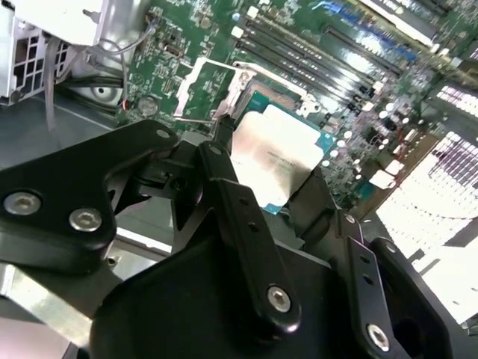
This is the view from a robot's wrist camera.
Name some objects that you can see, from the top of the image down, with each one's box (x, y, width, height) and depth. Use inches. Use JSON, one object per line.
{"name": "green computer motherboard", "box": [116, 0, 362, 206], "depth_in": 11.5}
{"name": "gray cable", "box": [100, 19, 58, 36], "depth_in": 10.5}
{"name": "black RAM slot", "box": [246, 20, 129, 65], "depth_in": 11.1}
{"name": "black RAM slot", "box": [325, 27, 77, 50], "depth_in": 11.4}
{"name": "black RAM slot", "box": [247, 31, 108, 65], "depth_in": 11.3}
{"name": "gray cable", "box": [43, 37, 18, 111], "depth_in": 8.5}
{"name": "black RAM slot", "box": [238, 39, 111, 65], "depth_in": 11.2}
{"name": "gray cable", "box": [87, 46, 35, 18], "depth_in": 11.9}
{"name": "gray cable", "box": [55, 48, 32, 36], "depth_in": 11.9}
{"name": "gray cable", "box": [88, 58, 35, 20], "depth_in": 12.3}

